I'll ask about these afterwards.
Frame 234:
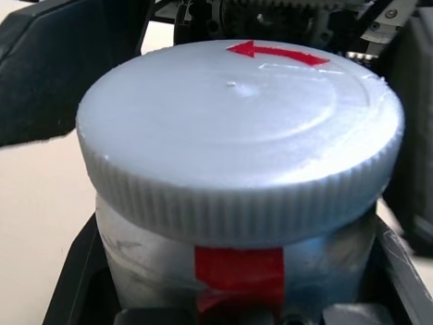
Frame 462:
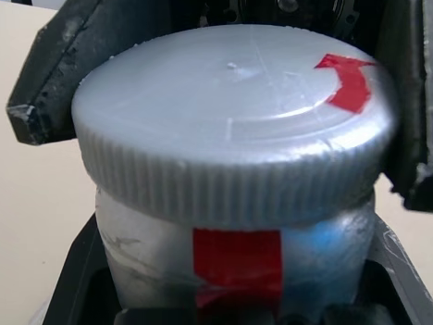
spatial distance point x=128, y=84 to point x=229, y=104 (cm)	2
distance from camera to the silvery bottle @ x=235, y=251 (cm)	6
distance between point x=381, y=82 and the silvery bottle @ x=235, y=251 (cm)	4
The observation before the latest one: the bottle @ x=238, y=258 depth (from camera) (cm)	6
